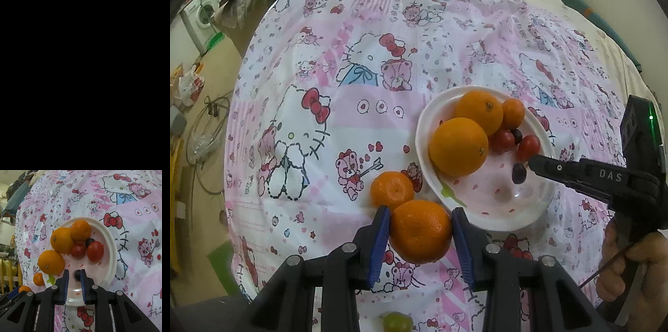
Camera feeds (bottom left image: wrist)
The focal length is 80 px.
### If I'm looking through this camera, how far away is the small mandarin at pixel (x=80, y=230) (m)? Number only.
0.152

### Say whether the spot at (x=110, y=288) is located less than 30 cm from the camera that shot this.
Yes.

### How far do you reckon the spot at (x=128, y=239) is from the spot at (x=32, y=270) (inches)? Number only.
12.4

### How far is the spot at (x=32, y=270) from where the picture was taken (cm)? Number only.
26.3

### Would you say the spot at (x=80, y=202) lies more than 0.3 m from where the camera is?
No.

